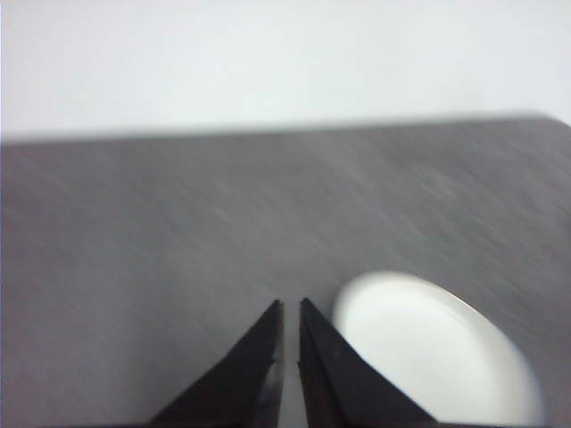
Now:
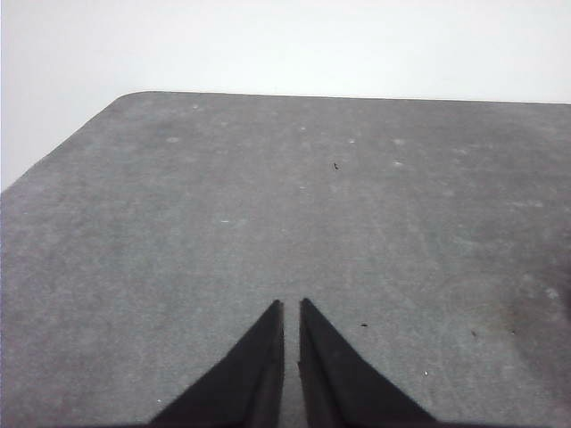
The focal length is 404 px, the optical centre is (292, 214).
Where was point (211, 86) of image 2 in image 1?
[34, 133]
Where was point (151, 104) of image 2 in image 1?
out of view
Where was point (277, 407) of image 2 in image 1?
on the gripper
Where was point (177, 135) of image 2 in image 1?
[8, 205]
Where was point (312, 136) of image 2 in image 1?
[144, 188]
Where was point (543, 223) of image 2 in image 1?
[313, 256]
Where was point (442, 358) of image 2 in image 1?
hidden
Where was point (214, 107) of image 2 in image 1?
[41, 159]
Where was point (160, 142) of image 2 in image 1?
out of view
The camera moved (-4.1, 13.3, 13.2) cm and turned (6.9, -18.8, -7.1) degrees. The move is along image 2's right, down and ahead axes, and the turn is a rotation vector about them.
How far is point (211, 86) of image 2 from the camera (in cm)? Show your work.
In image 1: (34, 133)
Lens distortion: small
With the camera's turn undone = (34, 133) rotated by (-6.9, 18.8, 7.1) degrees = (203, 171)
Disparity in y = 171 - 86 = 85 px
Pixels from centre = 171 - 214 = -43 px
Depth = (focal length · move down - pixels from centre · move ahead) / disparity = (404 · 13.3 - (-43) · 13.2) / 85 = (5373.2 - (-567.6)) / 85 = 5940.8 / 85 = 69.9 cm
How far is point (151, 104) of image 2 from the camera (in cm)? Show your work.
In image 1: out of view, so can't triangulate
Depth ≈ 65.5 cm
